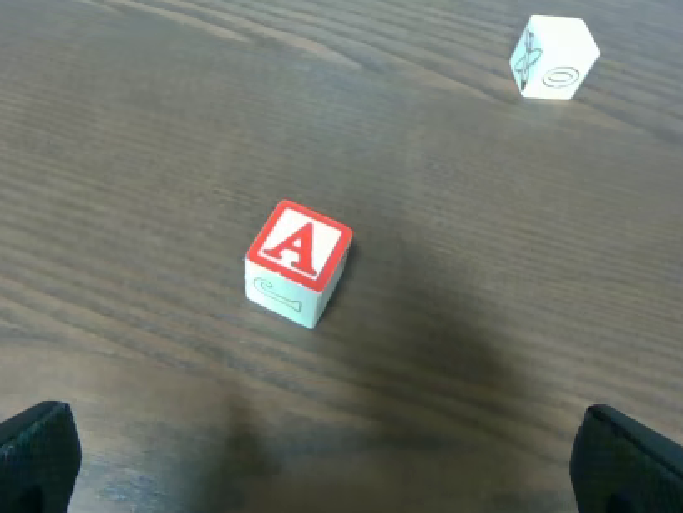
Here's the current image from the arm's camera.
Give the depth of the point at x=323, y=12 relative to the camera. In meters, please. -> 0.308
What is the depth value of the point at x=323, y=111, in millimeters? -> 268
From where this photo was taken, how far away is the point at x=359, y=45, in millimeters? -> 297
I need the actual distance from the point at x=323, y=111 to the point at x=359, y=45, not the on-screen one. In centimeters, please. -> 5.7
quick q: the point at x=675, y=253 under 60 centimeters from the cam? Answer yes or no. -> yes
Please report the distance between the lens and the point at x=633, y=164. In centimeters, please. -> 27.8
